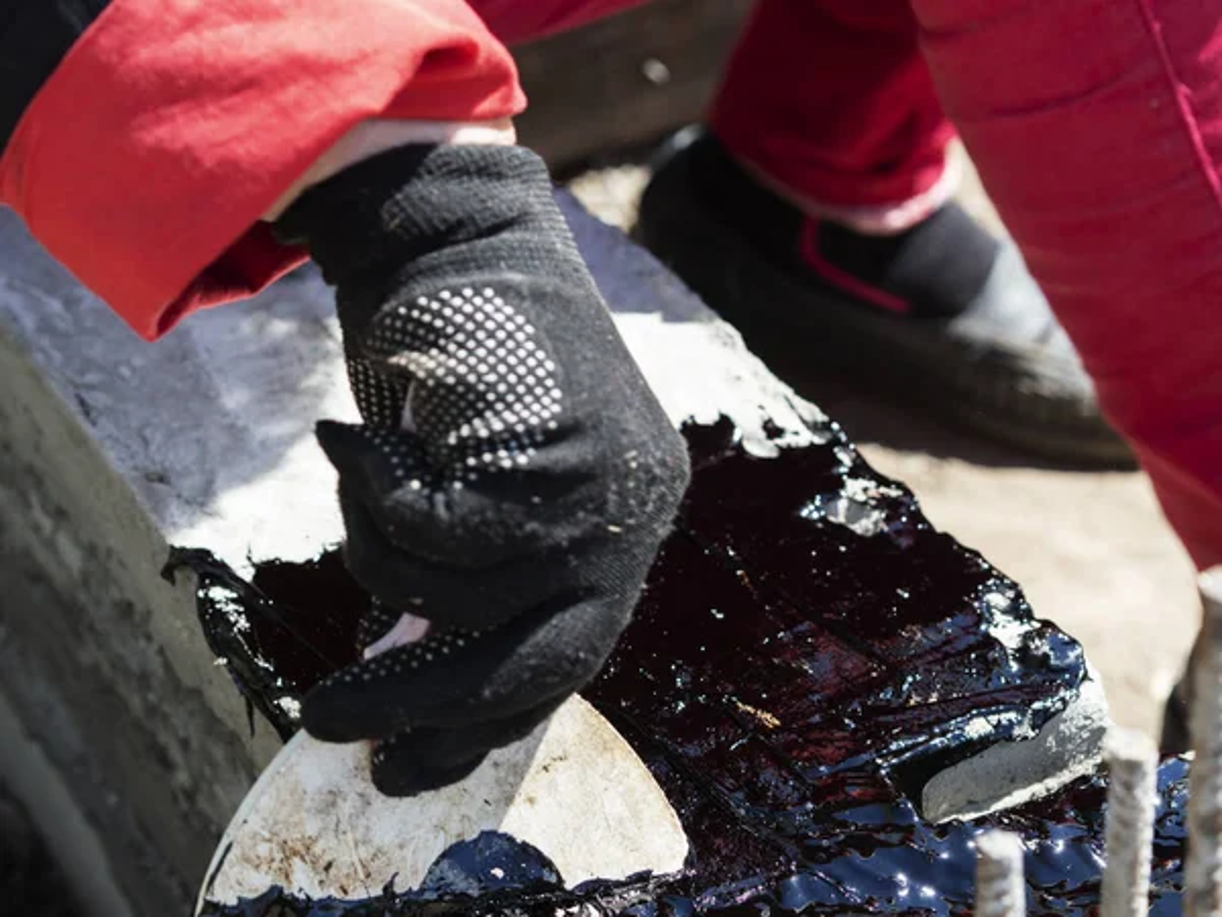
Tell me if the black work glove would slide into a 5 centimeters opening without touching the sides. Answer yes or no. no
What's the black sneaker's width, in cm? 9 centimeters
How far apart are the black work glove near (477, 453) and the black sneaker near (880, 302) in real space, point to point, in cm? 52 centimeters
